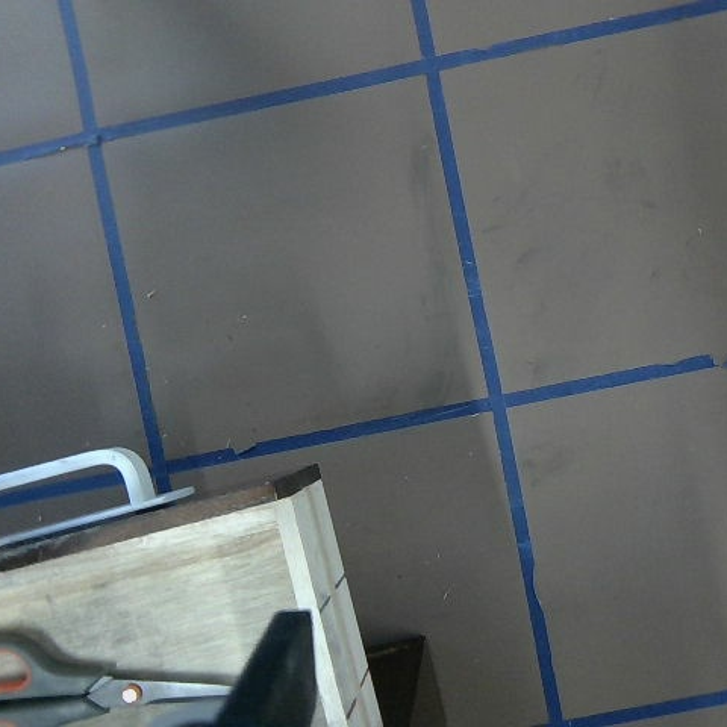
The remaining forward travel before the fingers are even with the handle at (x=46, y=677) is 19.5 centimeters.
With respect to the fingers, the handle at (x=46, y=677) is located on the left.
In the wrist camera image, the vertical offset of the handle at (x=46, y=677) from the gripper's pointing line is 12.8 centimeters down.
